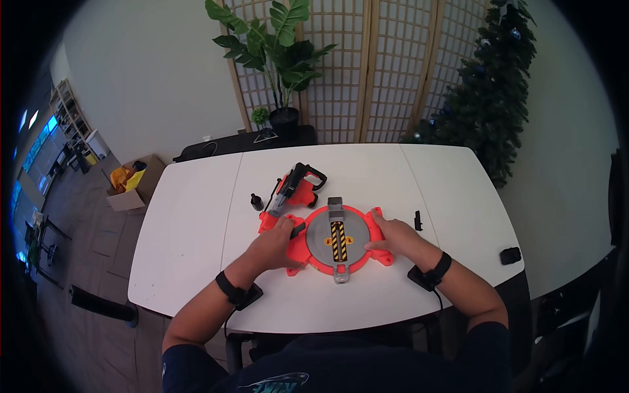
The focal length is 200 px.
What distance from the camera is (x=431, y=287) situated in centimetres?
34.8

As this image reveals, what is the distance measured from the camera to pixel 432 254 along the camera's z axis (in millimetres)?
331

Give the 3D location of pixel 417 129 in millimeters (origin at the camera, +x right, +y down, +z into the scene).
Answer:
(679, -481, 1197)

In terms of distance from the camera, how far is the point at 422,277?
35.7 centimetres

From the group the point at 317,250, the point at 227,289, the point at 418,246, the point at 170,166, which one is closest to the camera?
the point at 227,289

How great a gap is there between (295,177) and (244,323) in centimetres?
38.6

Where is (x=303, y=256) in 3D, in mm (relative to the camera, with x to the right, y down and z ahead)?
(-36, 131, 447)

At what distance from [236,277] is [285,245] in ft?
0.39

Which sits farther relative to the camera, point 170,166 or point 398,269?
point 170,166

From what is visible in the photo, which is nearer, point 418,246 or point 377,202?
point 418,246

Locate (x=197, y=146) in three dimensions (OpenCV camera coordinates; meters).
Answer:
(-0.879, -0.383, 1.227)

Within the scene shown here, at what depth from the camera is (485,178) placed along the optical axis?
2.012ft

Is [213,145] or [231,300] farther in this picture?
[213,145]

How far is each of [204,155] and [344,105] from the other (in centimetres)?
97.7

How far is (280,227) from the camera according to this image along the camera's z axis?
41.7 centimetres

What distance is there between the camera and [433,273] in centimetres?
32.3

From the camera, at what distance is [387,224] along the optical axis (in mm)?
418

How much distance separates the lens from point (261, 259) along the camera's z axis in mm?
351

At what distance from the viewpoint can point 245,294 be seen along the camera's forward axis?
340mm

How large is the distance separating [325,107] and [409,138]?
23.68 inches

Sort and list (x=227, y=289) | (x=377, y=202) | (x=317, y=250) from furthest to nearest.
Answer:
(x=377, y=202) → (x=317, y=250) → (x=227, y=289)

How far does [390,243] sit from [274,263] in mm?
239

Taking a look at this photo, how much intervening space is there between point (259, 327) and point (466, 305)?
0.46 m
